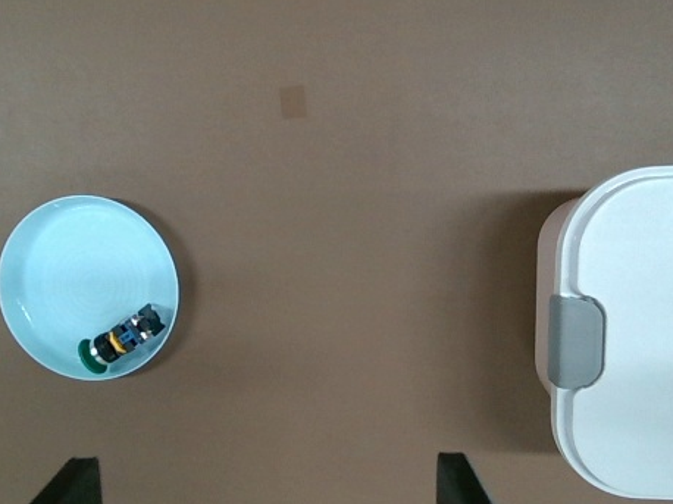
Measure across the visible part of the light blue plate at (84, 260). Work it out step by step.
Actual size ≈ 18.3 cm
Edges: (88, 196), (88, 379)
Size in the image = 379 - 196 = 183 px
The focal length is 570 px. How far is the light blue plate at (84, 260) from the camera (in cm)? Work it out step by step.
Distance from the camera = focal length · actual size / size in the image = 570 · 18.3 / 183 = 57.0 cm
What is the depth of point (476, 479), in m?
0.130
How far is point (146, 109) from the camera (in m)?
0.549
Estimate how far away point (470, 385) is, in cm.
55.4
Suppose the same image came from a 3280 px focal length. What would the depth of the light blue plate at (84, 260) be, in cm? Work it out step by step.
Distance from the camera = focal length · actual size / size in the image = 3280 · 18.3 / 183 = 328.0 cm
